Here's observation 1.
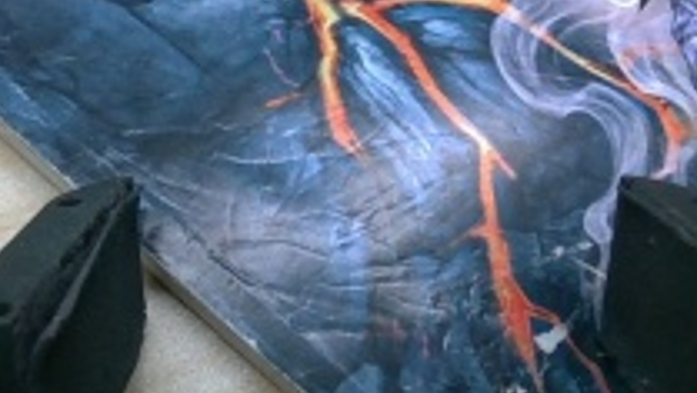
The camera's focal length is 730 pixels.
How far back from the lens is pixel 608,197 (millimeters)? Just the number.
104
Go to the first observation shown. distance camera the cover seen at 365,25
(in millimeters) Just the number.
116
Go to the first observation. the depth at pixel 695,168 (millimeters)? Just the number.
109
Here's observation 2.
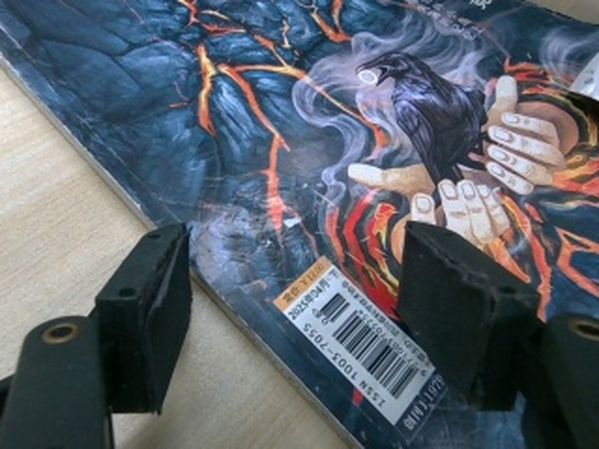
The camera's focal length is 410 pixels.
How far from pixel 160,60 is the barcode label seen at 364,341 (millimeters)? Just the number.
103
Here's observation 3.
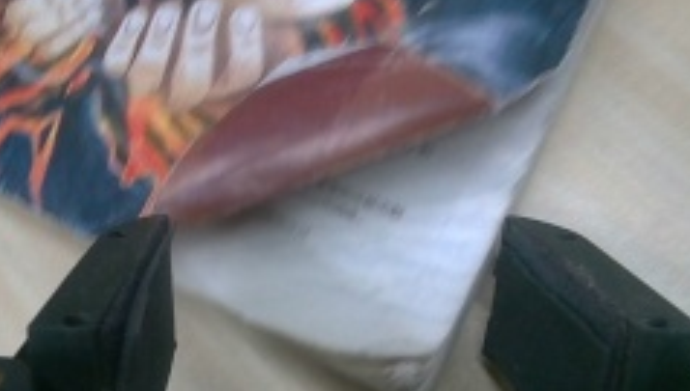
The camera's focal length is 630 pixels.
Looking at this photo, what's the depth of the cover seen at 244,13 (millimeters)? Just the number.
130
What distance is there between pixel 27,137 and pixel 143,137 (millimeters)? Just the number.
30
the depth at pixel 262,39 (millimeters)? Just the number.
127
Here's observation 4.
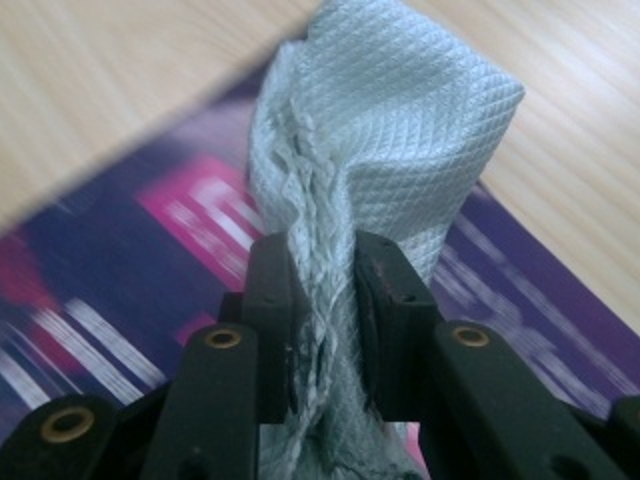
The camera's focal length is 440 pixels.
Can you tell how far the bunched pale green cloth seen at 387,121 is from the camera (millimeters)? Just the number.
102
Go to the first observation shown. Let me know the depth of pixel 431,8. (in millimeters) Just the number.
121
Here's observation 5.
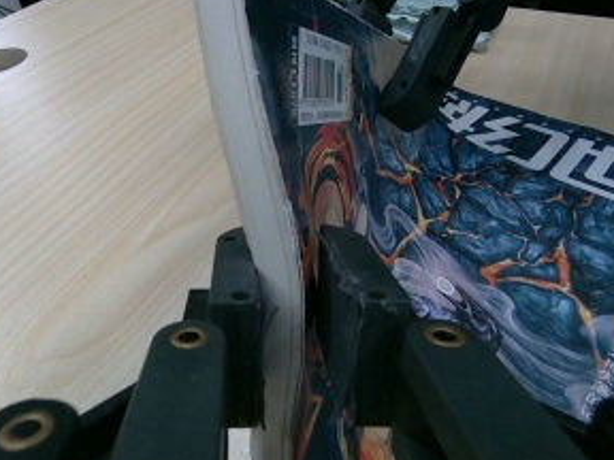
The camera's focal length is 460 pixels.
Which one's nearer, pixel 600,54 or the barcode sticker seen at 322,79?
barcode sticker seen at 322,79
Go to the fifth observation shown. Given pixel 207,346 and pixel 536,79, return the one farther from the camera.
pixel 536,79
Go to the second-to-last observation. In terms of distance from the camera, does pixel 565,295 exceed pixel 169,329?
yes
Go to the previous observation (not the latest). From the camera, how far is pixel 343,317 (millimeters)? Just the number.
84
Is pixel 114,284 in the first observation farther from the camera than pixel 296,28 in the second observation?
no
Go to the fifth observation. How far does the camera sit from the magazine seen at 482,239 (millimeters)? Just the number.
217
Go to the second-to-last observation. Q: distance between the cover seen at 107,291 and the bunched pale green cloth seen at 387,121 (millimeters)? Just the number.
81
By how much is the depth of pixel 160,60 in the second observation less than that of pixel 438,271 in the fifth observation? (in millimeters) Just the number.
75
